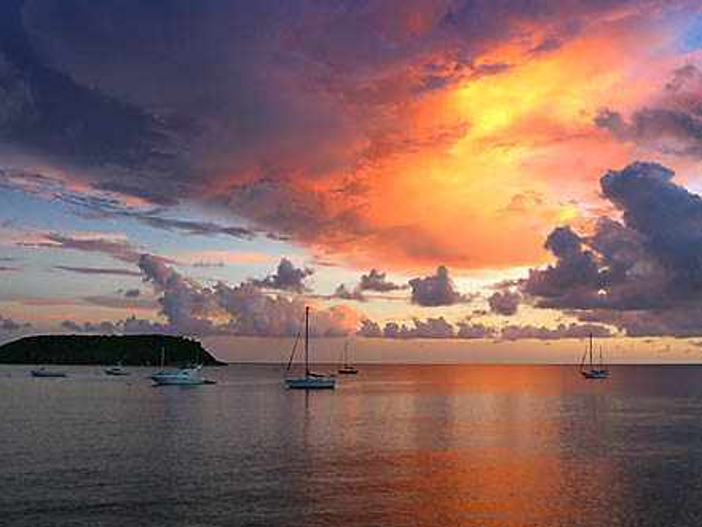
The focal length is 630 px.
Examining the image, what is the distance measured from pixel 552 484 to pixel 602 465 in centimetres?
951

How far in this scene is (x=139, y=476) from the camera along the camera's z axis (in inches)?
1509

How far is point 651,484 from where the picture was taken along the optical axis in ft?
132

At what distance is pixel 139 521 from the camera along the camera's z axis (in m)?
28.2

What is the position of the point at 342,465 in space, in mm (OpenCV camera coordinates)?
(-671, 14174, 44433)

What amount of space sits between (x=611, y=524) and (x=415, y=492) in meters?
10.1

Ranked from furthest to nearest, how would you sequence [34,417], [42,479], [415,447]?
[34,417]
[415,447]
[42,479]

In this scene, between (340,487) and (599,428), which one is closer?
(340,487)

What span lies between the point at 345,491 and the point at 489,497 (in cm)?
795

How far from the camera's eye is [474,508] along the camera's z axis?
108 feet

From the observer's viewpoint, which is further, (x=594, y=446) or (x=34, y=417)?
(x=34, y=417)

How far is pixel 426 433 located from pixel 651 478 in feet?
86.5

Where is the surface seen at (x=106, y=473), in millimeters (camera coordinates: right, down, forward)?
(-15474, 13269, 38952)

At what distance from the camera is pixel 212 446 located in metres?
52.0

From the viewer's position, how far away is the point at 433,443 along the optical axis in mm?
58136

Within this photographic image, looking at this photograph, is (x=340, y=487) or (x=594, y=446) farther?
(x=594, y=446)

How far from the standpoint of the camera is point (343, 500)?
33.3 metres

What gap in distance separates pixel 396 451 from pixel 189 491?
22126 millimetres

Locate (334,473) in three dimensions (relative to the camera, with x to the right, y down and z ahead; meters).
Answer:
(-1.14, 13.67, 41.20)

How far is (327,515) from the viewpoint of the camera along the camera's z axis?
30051 mm

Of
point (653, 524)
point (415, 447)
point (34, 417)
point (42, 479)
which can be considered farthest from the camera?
point (34, 417)

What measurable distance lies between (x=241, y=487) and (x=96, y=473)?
10.3 metres

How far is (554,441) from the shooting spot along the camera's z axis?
200 ft
